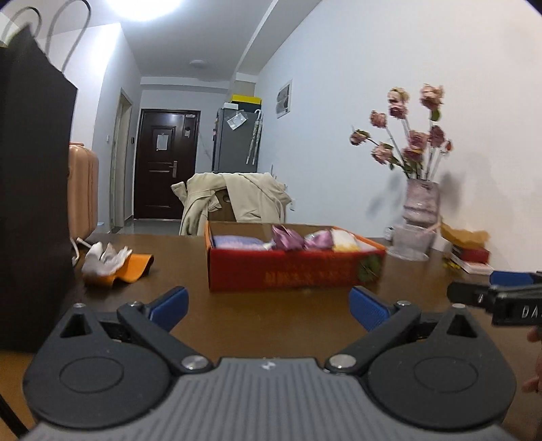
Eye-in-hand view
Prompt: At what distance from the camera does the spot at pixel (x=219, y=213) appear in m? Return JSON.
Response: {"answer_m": 1.23}

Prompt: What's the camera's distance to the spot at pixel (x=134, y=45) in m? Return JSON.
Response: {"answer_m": 2.49}

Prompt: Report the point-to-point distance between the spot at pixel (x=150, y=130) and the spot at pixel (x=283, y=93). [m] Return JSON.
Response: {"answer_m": 3.07}

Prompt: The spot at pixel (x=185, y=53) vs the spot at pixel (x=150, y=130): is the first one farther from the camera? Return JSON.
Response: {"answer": false}

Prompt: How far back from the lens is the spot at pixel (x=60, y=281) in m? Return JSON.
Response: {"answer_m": 0.27}

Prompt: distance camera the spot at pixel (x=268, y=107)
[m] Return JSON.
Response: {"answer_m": 2.81}

